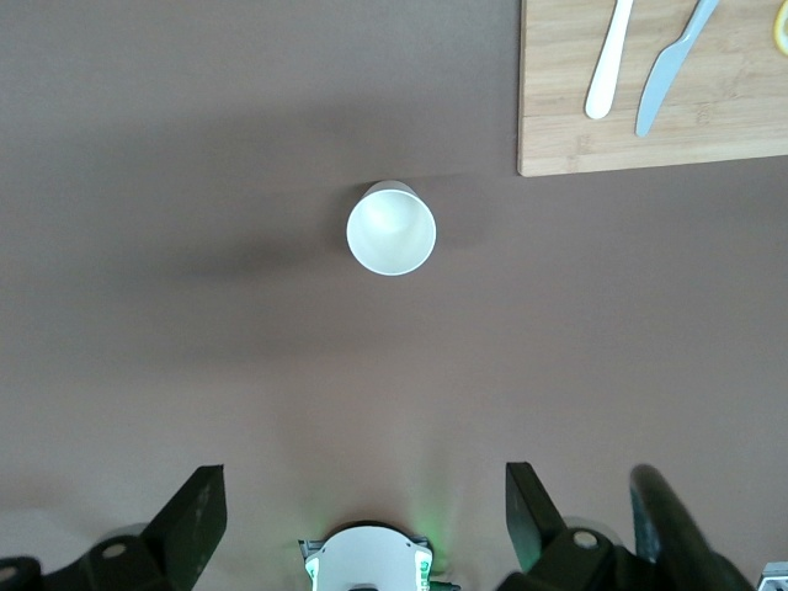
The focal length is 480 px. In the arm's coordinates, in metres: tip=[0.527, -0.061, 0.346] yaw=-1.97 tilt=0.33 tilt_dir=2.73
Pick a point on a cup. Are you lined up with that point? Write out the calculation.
Cup: at (392, 233)
Where the gripper would land: (382, 207)
Error right in the picture ≈ 0.009 m
Error up in the picture ≈ -0.024 m
Picture right, in the arm's axes = (cos(yaw), sin(yaw)) = (cos(-1.97), sin(-1.97)) = (-0.389, -0.921)
Picture up, in the arm's axes = (-sin(yaw), cos(yaw)) = (0.921, -0.389)
Move = error right * picture right + error up * picture up = 0.009 * (-0.389, -0.921) + (-0.024) * (0.921, -0.389) = (-0.026, 0.001) m
New position = tip + move = (0.527, -0.061) + (-0.026, 0.001) = (0.501, -0.060) m
Distance to move = sqrt((-0.026)^2 + 0.001^2) = 0.026 m
Lined up (within 0.02 m)? 0.026 >= 0.02, so no
